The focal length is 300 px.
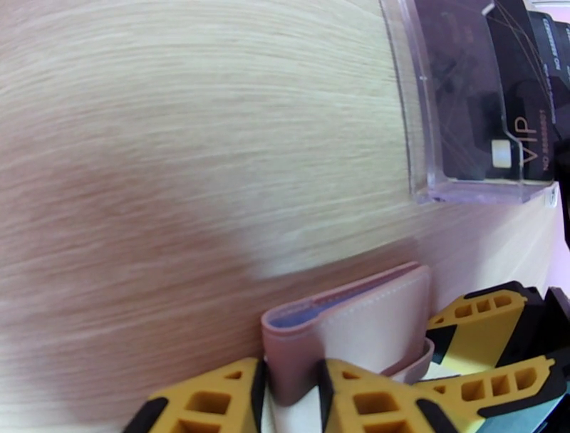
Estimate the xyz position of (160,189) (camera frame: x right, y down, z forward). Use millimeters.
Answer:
(-31, -8, 70)

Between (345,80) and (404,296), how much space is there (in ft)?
0.264

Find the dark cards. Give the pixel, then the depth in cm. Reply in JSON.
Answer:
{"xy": [491, 100], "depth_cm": 8.9}

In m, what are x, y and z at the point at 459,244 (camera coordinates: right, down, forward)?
(0.097, 0.013, 0.148)

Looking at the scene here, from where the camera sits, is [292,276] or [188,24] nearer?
[188,24]

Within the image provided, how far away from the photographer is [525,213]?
22.9cm

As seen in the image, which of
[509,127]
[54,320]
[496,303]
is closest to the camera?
[54,320]

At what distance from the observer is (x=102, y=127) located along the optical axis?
5.9 cm

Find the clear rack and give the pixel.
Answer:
(426, 142)

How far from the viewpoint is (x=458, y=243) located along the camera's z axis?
14.7 centimetres

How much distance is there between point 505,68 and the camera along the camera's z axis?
79 millimetres

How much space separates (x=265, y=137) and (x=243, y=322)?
5.5cm

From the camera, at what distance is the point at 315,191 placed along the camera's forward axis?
93 mm

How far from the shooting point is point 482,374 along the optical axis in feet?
0.283

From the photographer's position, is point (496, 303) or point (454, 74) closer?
point (454, 74)

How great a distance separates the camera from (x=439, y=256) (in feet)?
0.450

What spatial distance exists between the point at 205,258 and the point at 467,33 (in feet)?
0.418

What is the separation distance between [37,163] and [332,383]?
0.317 ft

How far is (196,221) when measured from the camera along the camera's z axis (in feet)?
0.249
